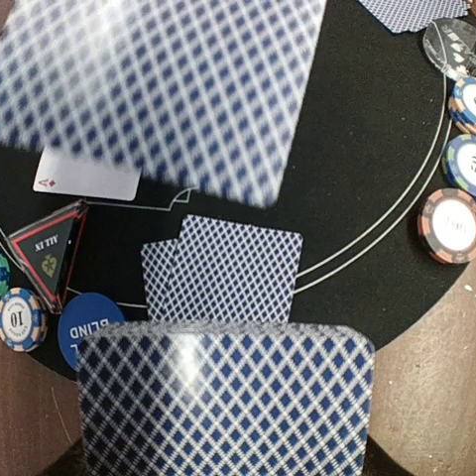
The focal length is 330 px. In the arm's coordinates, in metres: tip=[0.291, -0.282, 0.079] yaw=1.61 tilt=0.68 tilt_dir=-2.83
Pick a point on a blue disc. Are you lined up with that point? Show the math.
Blue disc: pixel (90, 311)
Going straight down, the gripper lands at: (225, 421)
Gap right in the picture ≈ -0.091 m
Gap up in the picture ≈ 0.035 m
Picture right, in the arm's axes = (cos(yaw), sin(yaw)) = (cos(1.61), sin(1.61)) = (-0.039, 0.999)
Picture up, in the arm's axes = (-sin(yaw), cos(yaw)) = (-0.999, -0.039)
Move = gap right × picture right + gap up × picture up = -0.091 × (-0.039, 0.999) + 0.035 × (-0.999, -0.039) = (-0.031, -0.092) m
New position = tip + move = (0.291, -0.282) + (-0.031, -0.092) = (0.260, -0.374) m
Distance to move = √((-0.031)² + (-0.092)²) = 0.097 m
Lined up (within 0.02 m)? 0.097 ≥ 0.02, so no
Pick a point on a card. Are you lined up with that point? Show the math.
Card: pixel (68, 176)
Going straight down, the gripper lands at: (225, 421)
Gap right in the picture ≈ -0.118 m
Gap up in the picture ≈ 0.121 m
Picture right, in the arm's axes = (cos(yaw), sin(yaw)) = (cos(1.61), sin(1.61)) = (-0.039, 0.999)
Picture up, in the arm's axes = (-sin(yaw), cos(yaw)) = (-0.999, -0.039)
Move = gap right × picture right + gap up × picture up = -0.118 × (-0.039, 0.999) + 0.121 × (-0.999, -0.039) = (-0.116, -0.123) m
New position = tip + move = (0.291, -0.282) + (-0.116, -0.123) = (0.175, -0.405) m
Distance to move = √((-0.116)² + (-0.123)²) = 0.169 m
Lined up (within 0.02 m)? 0.169 ≥ 0.02, so no
